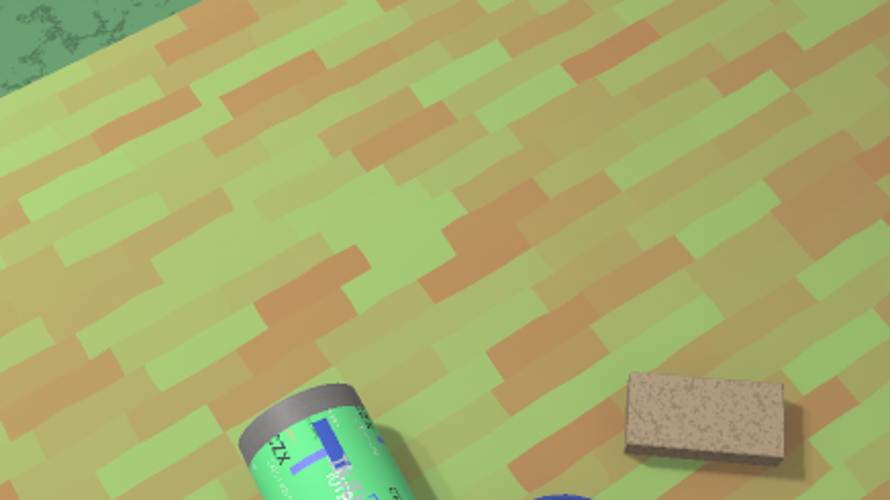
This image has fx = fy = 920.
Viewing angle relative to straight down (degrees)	29 degrees
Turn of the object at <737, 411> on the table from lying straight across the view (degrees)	7 degrees
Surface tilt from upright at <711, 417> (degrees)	90 degrees
